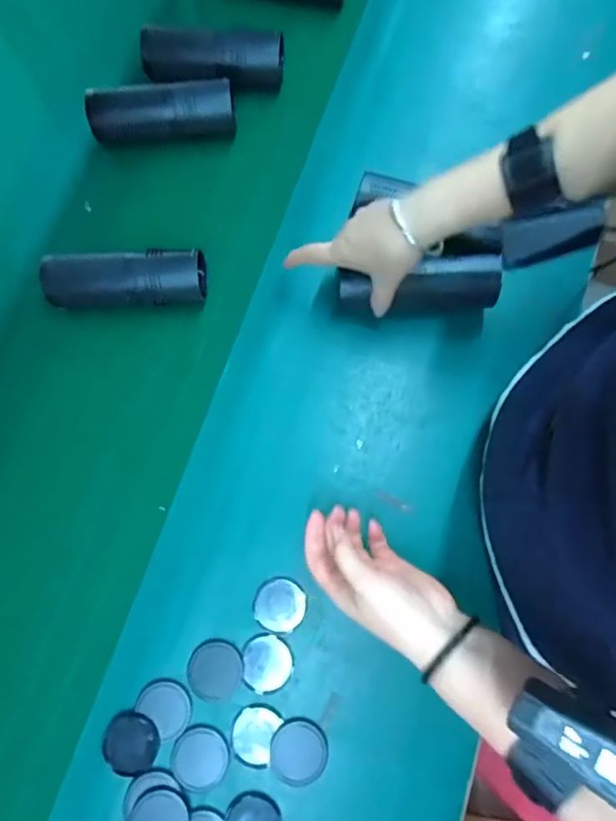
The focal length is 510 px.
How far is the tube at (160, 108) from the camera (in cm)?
58.6
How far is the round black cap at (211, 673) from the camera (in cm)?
46.9
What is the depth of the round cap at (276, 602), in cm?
48.7
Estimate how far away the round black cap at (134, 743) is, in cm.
45.5
